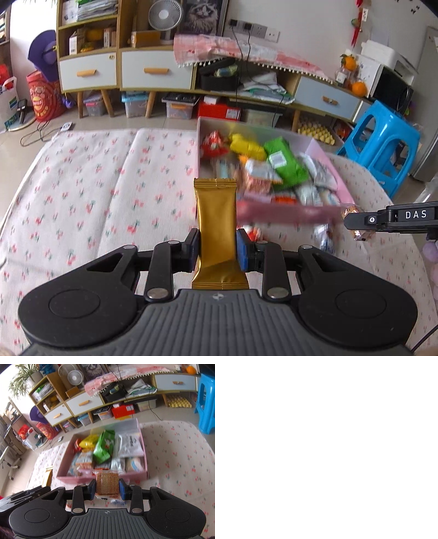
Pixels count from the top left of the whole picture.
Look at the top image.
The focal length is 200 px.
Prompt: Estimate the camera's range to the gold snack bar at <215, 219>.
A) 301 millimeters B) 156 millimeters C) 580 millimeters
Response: B) 156 millimeters

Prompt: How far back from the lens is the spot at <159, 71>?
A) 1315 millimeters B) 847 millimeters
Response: B) 847 millimeters

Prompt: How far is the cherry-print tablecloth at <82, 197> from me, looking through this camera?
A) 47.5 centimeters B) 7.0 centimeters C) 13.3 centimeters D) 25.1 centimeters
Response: D) 25.1 centimeters

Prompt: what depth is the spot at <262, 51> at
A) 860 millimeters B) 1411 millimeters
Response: A) 860 millimeters

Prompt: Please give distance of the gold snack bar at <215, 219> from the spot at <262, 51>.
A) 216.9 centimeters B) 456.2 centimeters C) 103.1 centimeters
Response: C) 103.1 centimeters

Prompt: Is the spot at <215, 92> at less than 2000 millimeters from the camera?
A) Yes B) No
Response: A) Yes

